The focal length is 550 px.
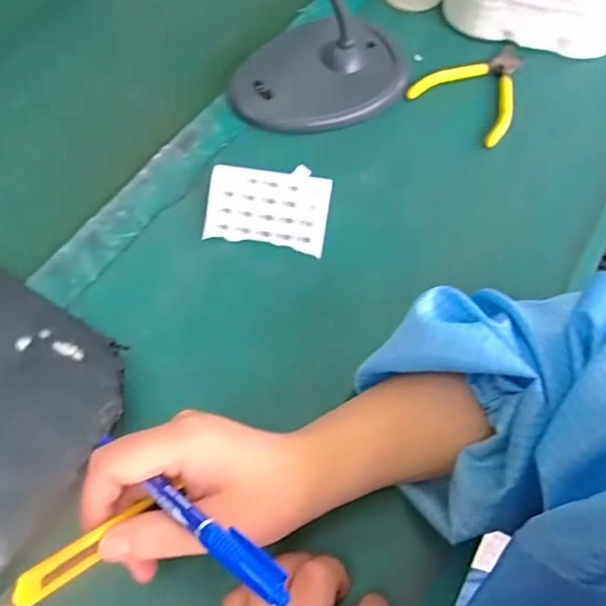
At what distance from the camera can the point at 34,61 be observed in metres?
0.522

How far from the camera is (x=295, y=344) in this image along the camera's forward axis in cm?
36.9

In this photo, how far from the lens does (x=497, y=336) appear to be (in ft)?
0.974

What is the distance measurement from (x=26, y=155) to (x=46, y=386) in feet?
0.749

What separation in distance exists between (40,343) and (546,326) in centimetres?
31.0

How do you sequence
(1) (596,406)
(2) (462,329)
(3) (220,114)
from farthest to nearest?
(3) (220,114)
(2) (462,329)
(1) (596,406)

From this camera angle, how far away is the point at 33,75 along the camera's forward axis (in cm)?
51.6

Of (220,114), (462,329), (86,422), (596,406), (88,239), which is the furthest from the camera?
(220,114)

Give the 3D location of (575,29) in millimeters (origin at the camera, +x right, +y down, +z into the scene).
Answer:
(257, -258, 522)

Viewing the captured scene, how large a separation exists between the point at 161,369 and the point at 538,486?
22.2 cm

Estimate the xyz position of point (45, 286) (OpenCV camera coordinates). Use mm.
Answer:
(-180, -12, 387)

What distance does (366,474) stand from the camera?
0.290 m

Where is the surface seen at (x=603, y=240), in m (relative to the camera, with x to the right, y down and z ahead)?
(0.231, -0.048, 0.426)

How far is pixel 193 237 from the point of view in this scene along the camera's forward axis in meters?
0.416

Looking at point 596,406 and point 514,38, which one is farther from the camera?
point 514,38

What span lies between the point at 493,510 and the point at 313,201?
25.1cm

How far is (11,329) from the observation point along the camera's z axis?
364 mm

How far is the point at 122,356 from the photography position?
349mm

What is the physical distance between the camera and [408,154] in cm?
47.9

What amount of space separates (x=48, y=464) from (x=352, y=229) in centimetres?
26.6

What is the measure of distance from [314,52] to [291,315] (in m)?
0.265

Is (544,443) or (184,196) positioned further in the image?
(184,196)
